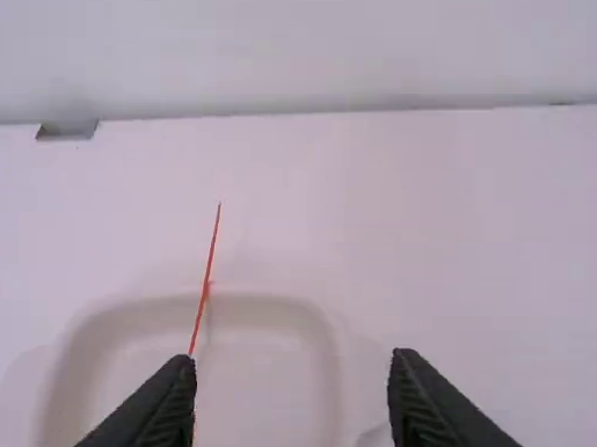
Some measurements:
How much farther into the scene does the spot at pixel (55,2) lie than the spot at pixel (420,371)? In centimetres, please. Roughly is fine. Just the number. 35
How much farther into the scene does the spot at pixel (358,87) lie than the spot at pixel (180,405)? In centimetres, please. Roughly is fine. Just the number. 43
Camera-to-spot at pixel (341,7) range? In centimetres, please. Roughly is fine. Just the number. 45
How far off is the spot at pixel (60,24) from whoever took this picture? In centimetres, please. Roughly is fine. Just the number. 45
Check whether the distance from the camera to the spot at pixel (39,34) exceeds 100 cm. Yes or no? no
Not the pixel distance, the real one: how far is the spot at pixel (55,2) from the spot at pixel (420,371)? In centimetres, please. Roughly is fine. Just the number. 50
